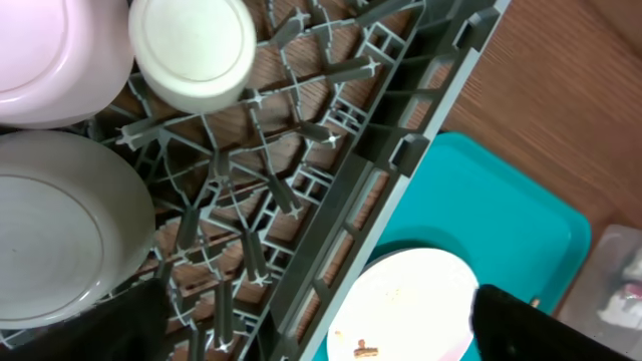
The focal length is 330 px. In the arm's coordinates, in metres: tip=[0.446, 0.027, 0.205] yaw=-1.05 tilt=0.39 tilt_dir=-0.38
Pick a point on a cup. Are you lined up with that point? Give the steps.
Cup: at (193, 50)
Where the gripper would land: (251, 173)
Gap right in the picture ≈ -0.035 m
Gap up in the picture ≈ 0.080 m
Picture right, in the arm's axes = (cos(yaw), sin(yaw)) = (cos(-1.05), sin(-1.05)) = (0.498, -0.867)
Picture up, in the arm's axes = (-sin(yaw), cos(yaw)) = (0.867, 0.498)
Move = gap right * picture right + gap up * picture up = -0.035 * (0.498, -0.867) + 0.080 * (0.867, 0.498) = (0.052, 0.070) m
New position = tip + move = (0.446, 0.027) + (0.052, 0.070) = (0.498, 0.097) m
Distance to move = sqrt(0.052^2 + 0.070^2) = 0.087 m
Lined up (within 0.02 m)? 0.087 >= 0.02, so no
